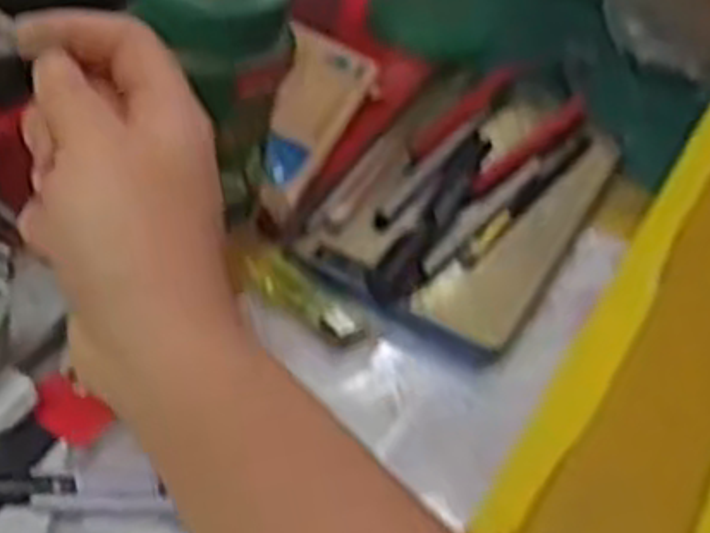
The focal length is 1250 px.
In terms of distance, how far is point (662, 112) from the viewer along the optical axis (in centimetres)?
68.8

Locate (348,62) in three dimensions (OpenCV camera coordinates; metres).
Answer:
(-0.005, -0.103, 0.639)

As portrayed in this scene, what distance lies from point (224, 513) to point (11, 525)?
105 mm

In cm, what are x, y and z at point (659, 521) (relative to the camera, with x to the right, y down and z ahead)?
(10.1, 8.7, 46.6)

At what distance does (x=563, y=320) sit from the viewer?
0.558 meters

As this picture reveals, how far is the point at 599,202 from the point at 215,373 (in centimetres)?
31.0

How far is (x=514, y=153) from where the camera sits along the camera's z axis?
0.633m

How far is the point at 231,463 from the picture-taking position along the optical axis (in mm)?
358

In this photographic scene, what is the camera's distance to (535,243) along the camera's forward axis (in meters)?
0.594

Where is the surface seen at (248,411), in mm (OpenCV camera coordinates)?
(-31, 41, 361)

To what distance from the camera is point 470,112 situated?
0.659 metres

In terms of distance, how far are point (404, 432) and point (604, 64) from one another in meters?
0.293

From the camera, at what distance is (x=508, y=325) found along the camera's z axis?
0.557 meters

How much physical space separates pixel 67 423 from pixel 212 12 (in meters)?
0.161

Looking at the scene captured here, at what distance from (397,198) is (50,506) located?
23.7 centimetres

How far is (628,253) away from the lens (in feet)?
1.914

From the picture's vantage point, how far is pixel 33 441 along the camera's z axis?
449 millimetres
